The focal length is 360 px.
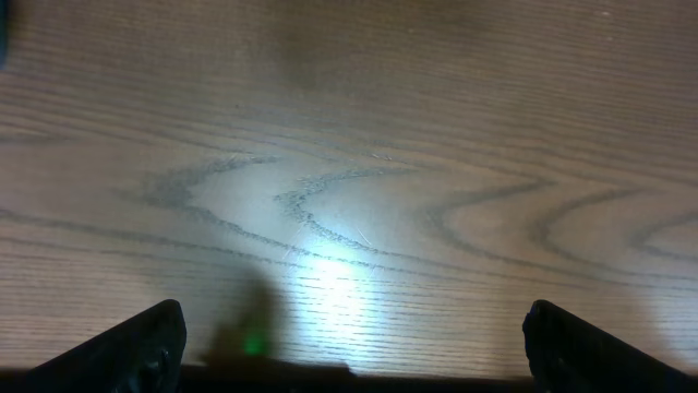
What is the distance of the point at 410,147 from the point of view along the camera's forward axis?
0.27m

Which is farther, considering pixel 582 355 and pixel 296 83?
pixel 296 83

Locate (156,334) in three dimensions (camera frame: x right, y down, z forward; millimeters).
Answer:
(-48, 34, 86)

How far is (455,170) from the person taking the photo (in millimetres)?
283

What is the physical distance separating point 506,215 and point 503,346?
13.6 centimetres

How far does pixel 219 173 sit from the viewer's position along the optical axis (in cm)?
26.3

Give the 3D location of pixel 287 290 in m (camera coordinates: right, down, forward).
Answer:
(-0.054, 0.079, 0.297)

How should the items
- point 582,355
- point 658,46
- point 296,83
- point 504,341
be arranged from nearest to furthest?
point 582,355, point 296,83, point 658,46, point 504,341

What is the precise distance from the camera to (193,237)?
0.28 m

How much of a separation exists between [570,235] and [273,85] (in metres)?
0.28

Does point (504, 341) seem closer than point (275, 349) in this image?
No

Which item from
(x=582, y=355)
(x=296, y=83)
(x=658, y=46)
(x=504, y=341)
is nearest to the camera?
(x=582, y=355)

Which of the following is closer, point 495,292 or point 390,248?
point 390,248

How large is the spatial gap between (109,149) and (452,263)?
0.28 meters

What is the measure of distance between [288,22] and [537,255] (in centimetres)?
28.0

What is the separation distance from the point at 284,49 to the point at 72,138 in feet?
0.53

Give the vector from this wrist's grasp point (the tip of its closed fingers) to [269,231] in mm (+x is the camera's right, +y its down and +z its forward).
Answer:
(-64, -6, 185)

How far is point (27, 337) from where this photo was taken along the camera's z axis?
0.28m

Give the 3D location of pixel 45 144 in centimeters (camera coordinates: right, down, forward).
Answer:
(-21.3, -3.7, 24.4)

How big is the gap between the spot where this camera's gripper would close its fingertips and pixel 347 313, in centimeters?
22.6

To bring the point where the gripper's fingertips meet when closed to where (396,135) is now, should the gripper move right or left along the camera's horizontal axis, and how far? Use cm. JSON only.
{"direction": "right", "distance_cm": 3.5}

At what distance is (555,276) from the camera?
323mm

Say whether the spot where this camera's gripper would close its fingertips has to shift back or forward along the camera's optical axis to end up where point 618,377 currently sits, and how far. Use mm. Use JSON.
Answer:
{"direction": "back", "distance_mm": 35}

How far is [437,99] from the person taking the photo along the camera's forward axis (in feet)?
0.87

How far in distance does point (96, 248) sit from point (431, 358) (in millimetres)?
302

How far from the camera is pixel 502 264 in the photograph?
1.027 feet

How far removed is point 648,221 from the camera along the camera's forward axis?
1.042ft
